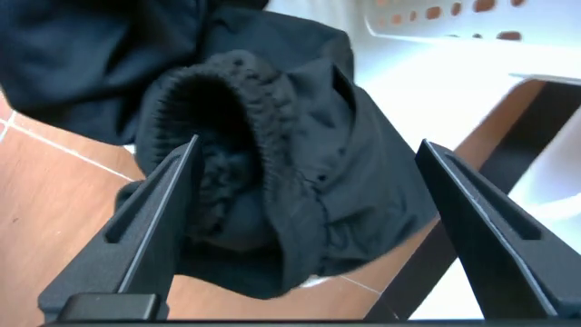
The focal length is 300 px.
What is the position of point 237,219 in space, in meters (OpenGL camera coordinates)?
(-0.034, -0.035, -0.189)

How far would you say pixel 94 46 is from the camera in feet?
0.579

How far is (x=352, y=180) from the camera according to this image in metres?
0.199

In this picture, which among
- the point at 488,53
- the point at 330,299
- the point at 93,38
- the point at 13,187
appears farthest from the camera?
the point at 330,299

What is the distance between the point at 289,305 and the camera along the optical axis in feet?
2.377

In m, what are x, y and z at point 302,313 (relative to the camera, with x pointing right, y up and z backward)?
(0.033, -0.378, -0.742)

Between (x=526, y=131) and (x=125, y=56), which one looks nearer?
(x=125, y=56)

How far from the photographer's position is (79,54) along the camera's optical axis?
17.4 centimetres

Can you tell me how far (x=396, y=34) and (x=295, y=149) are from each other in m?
0.339

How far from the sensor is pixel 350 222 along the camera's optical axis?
0.207m

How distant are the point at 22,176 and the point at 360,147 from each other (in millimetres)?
576

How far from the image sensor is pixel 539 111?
0.665m

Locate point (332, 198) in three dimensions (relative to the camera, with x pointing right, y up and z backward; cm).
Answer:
(2.8, -2.2, -19.6)

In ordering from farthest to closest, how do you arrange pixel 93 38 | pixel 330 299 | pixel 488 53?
pixel 330 299, pixel 488 53, pixel 93 38

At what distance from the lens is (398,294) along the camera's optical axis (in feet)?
2.388

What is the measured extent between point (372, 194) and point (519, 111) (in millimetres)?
707

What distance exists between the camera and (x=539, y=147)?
2.067 feet

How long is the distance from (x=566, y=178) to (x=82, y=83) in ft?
2.551

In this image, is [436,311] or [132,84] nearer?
[132,84]

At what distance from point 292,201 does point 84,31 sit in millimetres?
163

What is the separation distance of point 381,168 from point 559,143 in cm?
64.0

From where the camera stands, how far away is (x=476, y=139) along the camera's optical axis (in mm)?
688
